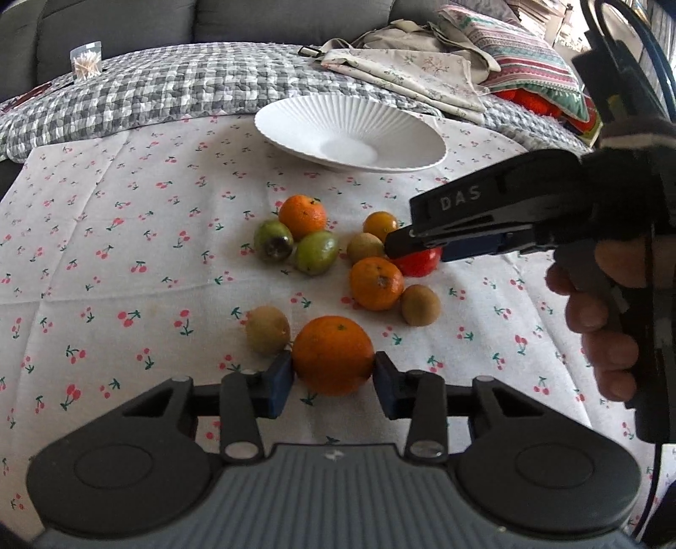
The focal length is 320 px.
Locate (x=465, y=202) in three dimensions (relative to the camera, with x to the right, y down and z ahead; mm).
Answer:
(58, -36, 127)

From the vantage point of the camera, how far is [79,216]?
228 mm

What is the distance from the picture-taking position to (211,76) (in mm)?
365

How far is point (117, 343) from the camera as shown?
0.162 meters

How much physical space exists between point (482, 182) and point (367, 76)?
430mm

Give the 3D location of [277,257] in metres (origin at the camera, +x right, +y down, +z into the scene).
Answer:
(-0.038, -0.018, 0.212)

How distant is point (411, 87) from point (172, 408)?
0.554 meters

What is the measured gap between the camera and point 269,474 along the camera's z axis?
0.053m

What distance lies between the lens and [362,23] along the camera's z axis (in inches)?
26.43

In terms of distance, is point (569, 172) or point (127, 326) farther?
point (127, 326)

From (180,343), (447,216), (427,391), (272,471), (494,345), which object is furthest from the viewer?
(494,345)

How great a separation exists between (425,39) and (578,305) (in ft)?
2.561

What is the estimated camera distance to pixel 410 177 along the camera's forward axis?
0.336 meters

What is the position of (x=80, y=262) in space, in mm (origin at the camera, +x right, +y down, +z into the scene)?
(-207, -17, 195)

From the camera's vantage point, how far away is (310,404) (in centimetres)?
15.9

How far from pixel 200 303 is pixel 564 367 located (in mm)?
272

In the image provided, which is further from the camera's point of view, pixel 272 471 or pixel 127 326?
pixel 127 326

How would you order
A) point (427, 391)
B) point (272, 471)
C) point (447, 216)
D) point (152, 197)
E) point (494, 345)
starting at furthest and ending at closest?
1. point (152, 197)
2. point (494, 345)
3. point (447, 216)
4. point (427, 391)
5. point (272, 471)

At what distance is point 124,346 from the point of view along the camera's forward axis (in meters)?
0.162

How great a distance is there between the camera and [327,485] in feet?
0.166

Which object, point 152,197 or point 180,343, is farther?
point 152,197

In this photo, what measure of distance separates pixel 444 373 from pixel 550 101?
816mm

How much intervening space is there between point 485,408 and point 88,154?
0.483m
